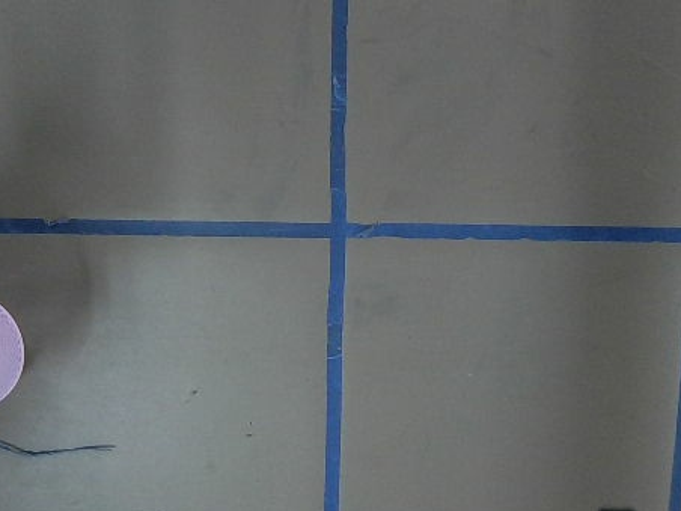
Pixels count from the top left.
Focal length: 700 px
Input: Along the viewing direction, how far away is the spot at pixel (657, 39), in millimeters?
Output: 453
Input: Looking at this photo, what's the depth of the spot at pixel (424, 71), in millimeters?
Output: 450
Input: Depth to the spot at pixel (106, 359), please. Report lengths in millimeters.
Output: 463
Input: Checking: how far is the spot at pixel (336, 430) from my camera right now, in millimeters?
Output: 471
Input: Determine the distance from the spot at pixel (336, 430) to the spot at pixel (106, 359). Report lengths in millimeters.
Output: 161
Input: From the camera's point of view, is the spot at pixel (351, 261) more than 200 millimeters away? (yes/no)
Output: Yes
